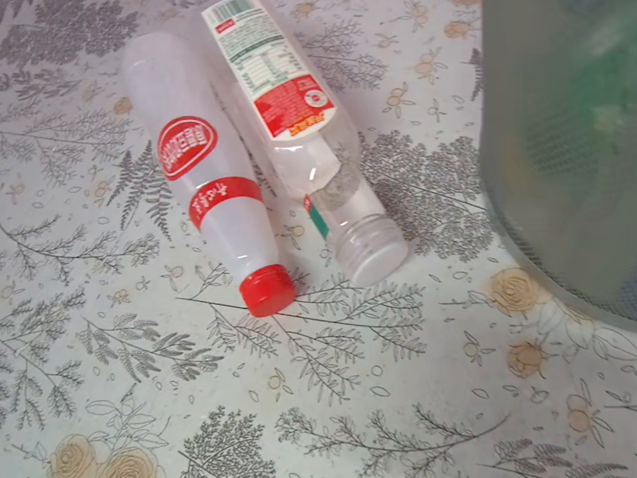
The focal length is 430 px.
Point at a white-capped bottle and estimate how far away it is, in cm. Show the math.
Pixel: (291, 118)
Edge pixels: (207, 7), (399, 264)
Span in pixels = sqrt((399 - 207)^2 + (264 - 7)^2) = 321 px
True span: about 20.3 cm
Depth = focal length * true span / span in pixels = 430 * 20.3 / 321 = 27.2 cm
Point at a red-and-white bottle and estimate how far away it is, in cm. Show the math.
Pixel: (202, 156)
Edge pixels: (173, 191), (247, 155)
Span in pixels = sqrt((247 - 173)^2 + (191 - 155)^2) = 82 px
True span: about 5.0 cm
Depth = focal length * true span / span in pixels = 430 * 5.0 / 82 = 26.2 cm
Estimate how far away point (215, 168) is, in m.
0.265
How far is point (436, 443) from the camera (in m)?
0.232
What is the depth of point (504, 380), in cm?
23.8
